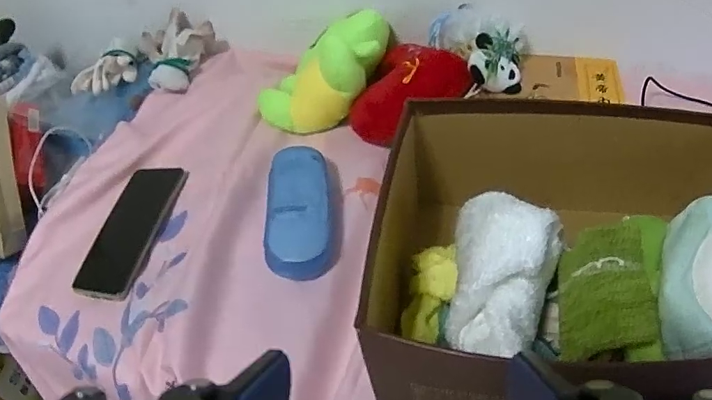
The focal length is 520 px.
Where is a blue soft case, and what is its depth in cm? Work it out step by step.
Position in the image: (299, 224)
Edges: (266, 213), (334, 213)
Size in the image = 334 - 266 = 68 px
True size: about 6.0 cm
Depth = focal length * true size / size in the image = 520 * 6.0 / 68 = 45.9 cm
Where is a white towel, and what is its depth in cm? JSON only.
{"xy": [501, 280], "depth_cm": 28.4}
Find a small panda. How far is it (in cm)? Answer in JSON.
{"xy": [497, 64], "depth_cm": 55.4}
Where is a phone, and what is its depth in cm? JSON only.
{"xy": [132, 231], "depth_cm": 48.1}
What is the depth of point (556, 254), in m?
0.302
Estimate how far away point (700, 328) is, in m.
0.242
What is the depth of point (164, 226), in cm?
49.2
